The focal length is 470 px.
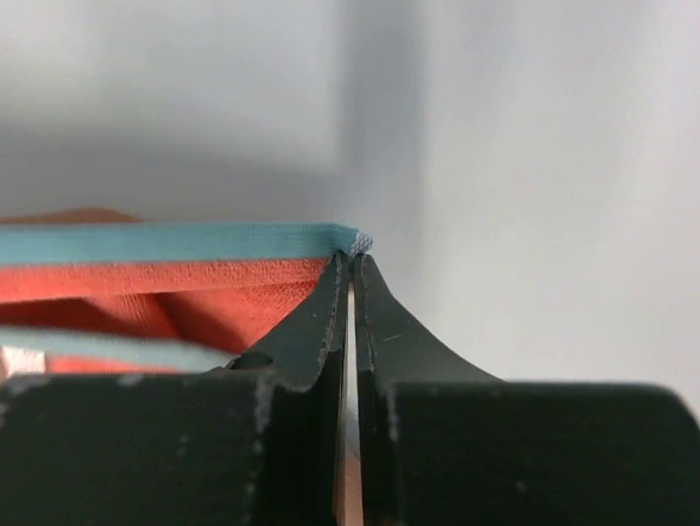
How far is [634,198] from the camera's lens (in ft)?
0.513

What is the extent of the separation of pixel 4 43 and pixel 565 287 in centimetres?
22.6

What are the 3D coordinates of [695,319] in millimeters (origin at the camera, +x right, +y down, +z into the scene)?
(126, 20, 169)

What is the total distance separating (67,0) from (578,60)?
0.569 feet

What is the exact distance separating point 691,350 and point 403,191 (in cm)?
12.4

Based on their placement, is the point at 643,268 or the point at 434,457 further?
the point at 643,268

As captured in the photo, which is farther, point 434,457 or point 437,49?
point 437,49

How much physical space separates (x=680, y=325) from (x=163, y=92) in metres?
0.208

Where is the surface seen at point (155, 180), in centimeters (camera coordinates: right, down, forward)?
(-7.7, -3.3, 18.0)

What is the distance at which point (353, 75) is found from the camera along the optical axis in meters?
0.155

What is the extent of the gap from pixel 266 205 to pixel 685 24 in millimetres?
146

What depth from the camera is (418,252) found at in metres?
0.175

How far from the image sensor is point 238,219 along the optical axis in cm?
18.1

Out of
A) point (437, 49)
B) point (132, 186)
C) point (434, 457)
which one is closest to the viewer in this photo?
point (434, 457)

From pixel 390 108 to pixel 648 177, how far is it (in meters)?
0.089

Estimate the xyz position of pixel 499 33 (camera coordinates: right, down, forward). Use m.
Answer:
(0.046, -0.072, 0.144)

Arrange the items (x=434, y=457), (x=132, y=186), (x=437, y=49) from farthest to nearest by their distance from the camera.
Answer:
1. (x=132, y=186)
2. (x=437, y=49)
3. (x=434, y=457)

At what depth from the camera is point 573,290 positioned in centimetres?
17.2

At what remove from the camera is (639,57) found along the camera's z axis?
140mm

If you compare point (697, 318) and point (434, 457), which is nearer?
point (434, 457)

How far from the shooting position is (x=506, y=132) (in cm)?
15.5

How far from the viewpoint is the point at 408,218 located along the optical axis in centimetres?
17.1

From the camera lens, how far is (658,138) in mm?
148
